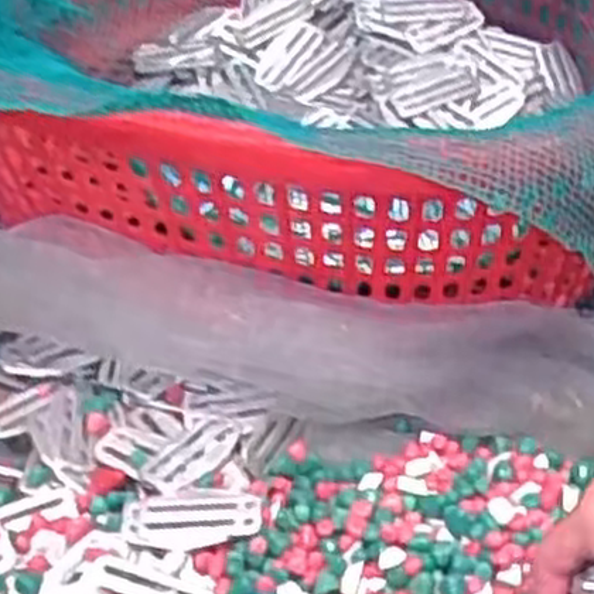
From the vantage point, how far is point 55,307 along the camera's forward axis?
552 millimetres

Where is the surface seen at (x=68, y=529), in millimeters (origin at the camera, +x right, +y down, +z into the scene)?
(-108, 112, 514)

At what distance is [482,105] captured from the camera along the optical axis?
0.693m

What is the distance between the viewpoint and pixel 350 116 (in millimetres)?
703

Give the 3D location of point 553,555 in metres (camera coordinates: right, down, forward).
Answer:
(0.107, 0.108, 0.420)

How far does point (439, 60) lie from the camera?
71.4 centimetres

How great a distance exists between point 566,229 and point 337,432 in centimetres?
18.4

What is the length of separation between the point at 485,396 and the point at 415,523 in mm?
92

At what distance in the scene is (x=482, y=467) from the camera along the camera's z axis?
54.1 cm

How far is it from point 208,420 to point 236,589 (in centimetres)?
10.1

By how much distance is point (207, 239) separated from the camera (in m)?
0.547

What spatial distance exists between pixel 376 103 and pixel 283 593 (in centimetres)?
34.4

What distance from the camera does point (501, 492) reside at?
532 mm

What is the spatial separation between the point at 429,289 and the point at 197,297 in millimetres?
120

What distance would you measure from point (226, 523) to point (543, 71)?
397 millimetres

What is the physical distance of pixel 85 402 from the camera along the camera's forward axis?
0.582 m

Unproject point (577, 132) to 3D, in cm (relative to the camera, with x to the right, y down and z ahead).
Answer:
(11.9, -7.0, 43.1)

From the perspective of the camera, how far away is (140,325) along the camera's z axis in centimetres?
54.5
